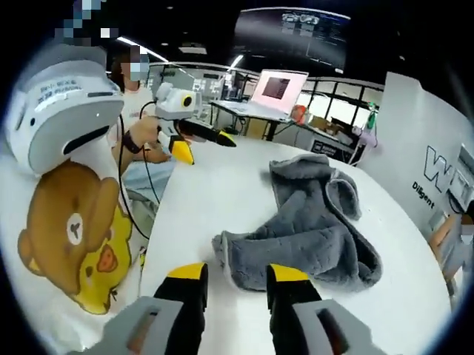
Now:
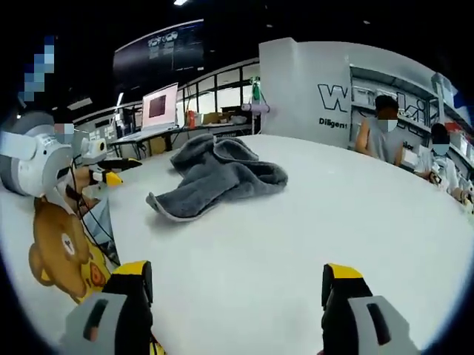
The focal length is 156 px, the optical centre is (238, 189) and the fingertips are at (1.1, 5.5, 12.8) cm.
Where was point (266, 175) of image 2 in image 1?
[364, 265]
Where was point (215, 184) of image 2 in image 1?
[311, 256]
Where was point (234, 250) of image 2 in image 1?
out of view
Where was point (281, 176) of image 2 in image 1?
[377, 277]
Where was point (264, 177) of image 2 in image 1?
[360, 265]
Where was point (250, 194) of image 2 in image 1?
[338, 287]
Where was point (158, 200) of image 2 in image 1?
[230, 248]
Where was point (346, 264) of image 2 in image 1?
out of view
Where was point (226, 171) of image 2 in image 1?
[331, 239]
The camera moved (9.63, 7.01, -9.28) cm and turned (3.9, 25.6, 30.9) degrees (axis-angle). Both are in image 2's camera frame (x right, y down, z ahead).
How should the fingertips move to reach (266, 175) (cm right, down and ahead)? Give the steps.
Match in image 1: (364, 265)
Lens distortion: significant, but it mostly cancels in the depth
Without the rotation = (364, 265) rotated by (-3.9, -25.6, -30.9) degrees = (296, 214)
Shift in y = 214 - 175 = 39 px
Pixels from centre = 214 - 189 = 25 px
Depth = (focal length · move down - pixels from centre · move ahead) / shift = (156 · 7.01 - 25 · (-9.28)) / 39 = (1093.56 - (-232)) / 39 = 1325.56 / 39 = 34.0 cm
Right of the camera ≈ 6.3 cm
Down from the camera ≈ -3.1 cm
Offset = (right, down, depth) - fingertips = (6.3, -3.1, 34.0) - (1.1, 5.5, 12.8) = (5.2, -8.6, 21.2) cm
Between the fingers? no
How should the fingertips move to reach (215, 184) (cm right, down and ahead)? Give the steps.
Match in image 1: (311, 256)
Lens distortion: too large to triangulate
Depth by eye ≈ 30.2 cm
Right of the camera = (x - centre x) · depth / focal length = (215 - 238) · 30.2 / 156 = -4.5 cm
Down from the camera = (y - centre y) · depth / focal length = (184 - 189) · 30.2 / 156 = -1.0 cm
Offset = (right, down, depth) - fingertips = (-4.5, -1.0, 30.2) - (1.1, 5.5, 12.8) = (-5.6, -6.5, 17.4) cm
Between the fingers? no
